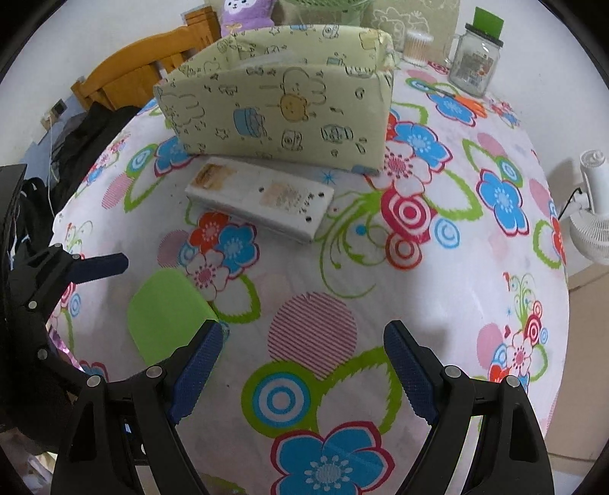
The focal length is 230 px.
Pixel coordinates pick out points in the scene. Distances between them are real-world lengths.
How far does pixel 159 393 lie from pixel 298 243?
13.5 centimetres

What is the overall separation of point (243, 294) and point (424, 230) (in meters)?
0.148

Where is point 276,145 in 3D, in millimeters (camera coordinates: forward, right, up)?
(181, -22, 98)

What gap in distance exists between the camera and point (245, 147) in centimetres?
19.2

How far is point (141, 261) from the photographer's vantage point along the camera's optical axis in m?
0.179

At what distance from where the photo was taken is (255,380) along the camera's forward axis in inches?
5.50

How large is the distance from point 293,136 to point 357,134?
5.1 cm

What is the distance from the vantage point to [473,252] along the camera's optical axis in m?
0.159

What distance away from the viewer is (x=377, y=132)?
0.139 meters

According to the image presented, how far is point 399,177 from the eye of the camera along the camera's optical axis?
19.0 centimetres

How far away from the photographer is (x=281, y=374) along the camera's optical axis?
14.0 cm

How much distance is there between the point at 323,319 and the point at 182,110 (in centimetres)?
21.0

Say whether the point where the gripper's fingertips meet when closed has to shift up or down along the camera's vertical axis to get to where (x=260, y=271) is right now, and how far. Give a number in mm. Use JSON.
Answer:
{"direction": "up", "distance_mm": 29}

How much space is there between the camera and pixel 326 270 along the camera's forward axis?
164 mm

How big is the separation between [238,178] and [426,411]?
191 mm

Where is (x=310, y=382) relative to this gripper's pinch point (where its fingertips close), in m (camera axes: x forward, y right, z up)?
(0.008, 0.004, -0.042)

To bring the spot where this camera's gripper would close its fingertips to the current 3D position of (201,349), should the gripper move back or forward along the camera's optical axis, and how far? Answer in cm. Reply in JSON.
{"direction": "back", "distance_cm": 4.2}

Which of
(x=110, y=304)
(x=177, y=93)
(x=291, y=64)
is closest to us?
(x=291, y=64)

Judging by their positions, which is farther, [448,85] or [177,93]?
[448,85]

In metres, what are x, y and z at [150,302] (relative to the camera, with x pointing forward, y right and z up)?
(0.158, -0.123, -0.034)

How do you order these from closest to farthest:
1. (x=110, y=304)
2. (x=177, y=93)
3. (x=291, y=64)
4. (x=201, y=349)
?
(x=201, y=349), (x=291, y=64), (x=177, y=93), (x=110, y=304)

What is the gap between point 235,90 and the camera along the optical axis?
0.433 ft

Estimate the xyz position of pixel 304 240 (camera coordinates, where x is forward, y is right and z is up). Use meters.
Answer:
(0.167, 0.001, 0.014)

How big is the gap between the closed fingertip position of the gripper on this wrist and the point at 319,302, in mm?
30

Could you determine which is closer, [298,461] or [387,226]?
[298,461]

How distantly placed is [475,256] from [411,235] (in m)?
0.063

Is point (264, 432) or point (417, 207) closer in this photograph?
point (264, 432)
